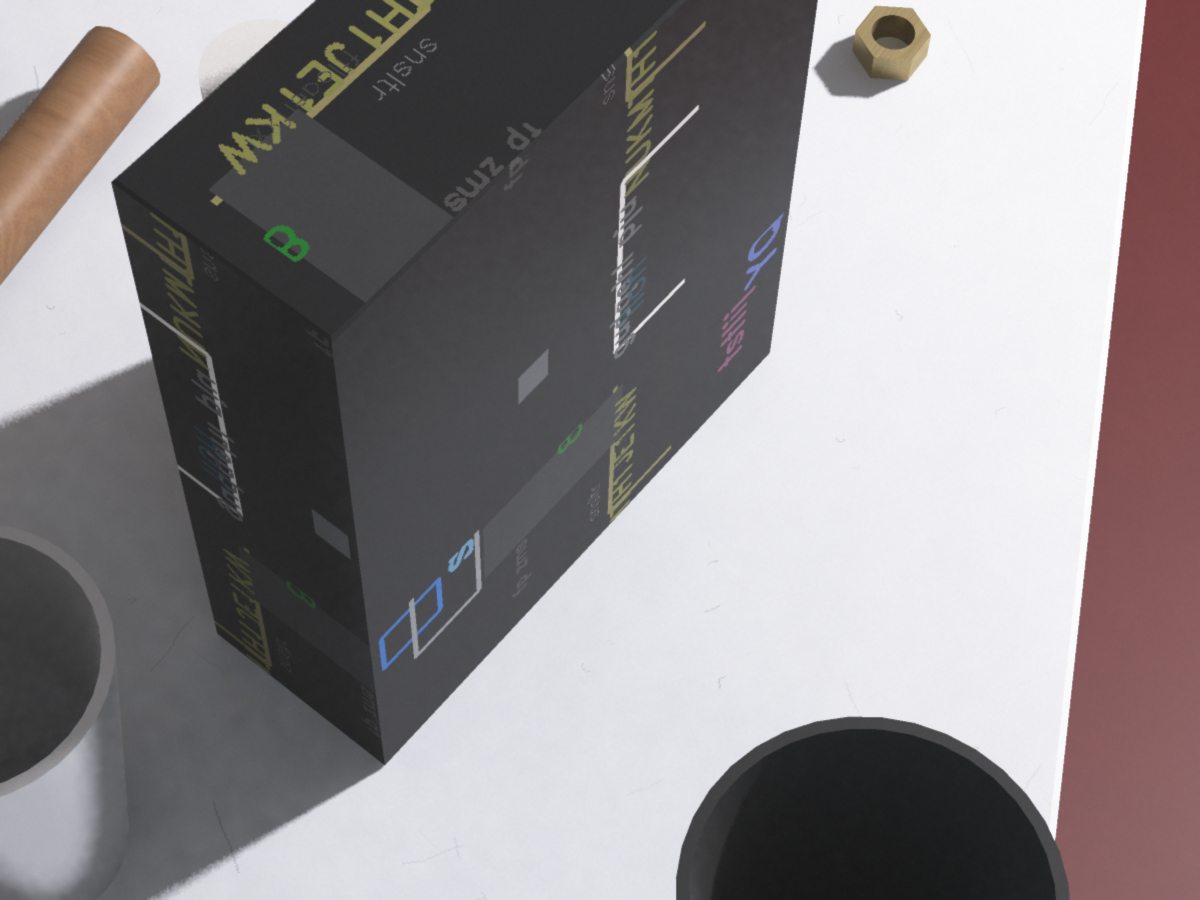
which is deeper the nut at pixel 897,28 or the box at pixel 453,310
the nut
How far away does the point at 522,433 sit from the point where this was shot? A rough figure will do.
629 mm
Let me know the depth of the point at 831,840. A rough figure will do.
642 mm
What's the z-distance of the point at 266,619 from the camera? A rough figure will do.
669 mm
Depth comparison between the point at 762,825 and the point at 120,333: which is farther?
the point at 120,333
